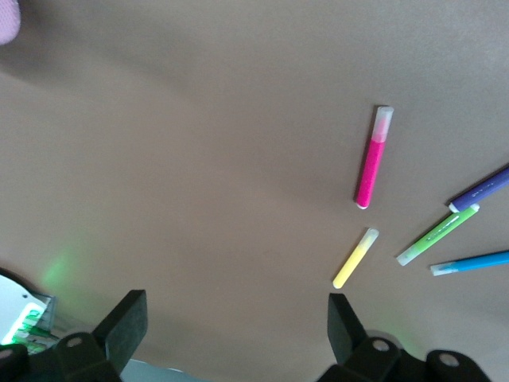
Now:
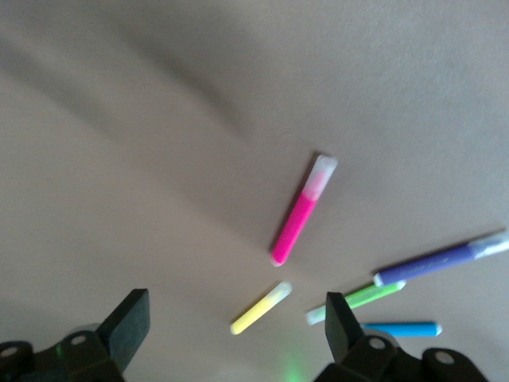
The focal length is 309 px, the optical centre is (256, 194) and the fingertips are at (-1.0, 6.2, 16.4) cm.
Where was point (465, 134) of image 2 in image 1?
[491, 60]
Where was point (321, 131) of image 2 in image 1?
[376, 88]
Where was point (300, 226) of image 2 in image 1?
[375, 168]
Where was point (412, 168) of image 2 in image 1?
[455, 99]
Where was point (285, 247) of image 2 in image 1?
[366, 190]
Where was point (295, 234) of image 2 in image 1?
[372, 176]
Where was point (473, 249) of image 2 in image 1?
out of view
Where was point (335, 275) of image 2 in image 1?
[414, 212]
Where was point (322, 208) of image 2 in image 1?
[390, 150]
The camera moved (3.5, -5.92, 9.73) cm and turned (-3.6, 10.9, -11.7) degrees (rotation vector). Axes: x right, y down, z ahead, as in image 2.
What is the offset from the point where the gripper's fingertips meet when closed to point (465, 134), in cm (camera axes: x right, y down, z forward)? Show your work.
Match in image 1: (491, 60)
Lens distortion: small
Corrected for the turn = (491, 60) rotated by (3.6, -10.9, 11.7) degrees = (434, 95)
Disparity in y = 95 - 134 = -39 px
Pixels from centre = 95 - 194 = -99 px
Depth = (focal length · move down - pixels from centre · move ahead) / disparity = (309 · (-5.92) - (-99) · 9.73) / (-39) = (-1829.28 - (-963.27)) / (-39) = -866.01 / (-39) = 22.2 cm
Right of the camera ≈ 15.2 cm
Down from the camera ≈ -4.3 cm
Offset = (right, down, depth) - fingertips = (15.2, -4.3, 22.2) - (-1.0, 6.2, 16.4) = (16.2, -10.5, 5.8) cm
If I closed now, would that point be between the fingertips? no
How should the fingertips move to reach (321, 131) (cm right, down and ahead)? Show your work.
Match in image 1: (376, 88)
Lens distortion: small
Corrected for the turn = (376, 88) rotated by (3.6, -10.9, 11.7) degrees = (334, 93)
Disparity in y = 93 - 131 = -38 px
Pixels from centre = 93 - 194 = -101 px
Depth = (focal length · move down - pixels from centre · move ahead) / disparity = (309 · (-5.92) - (-101) · 9.73) / (-38) = (-1829.28 - (-982.73)) / (-38) = -846.55 / (-38) = 22.3 cm
Right of the camera = (x - centre x) · depth / focal length = (321 - 256) · 22.3 / 309 = 4.7 cm
Down from the camera = (y - centre y) · depth / focal length = (131 - 194) · 22.3 / 309 = -4.5 cm
Offset = (right, down, depth) - fingertips = (4.7, -4.5, 22.3) - (-1.0, 6.2, 16.4) = (5.7, -10.7, 5.9) cm
If I closed now, would that point be between the fingertips? no
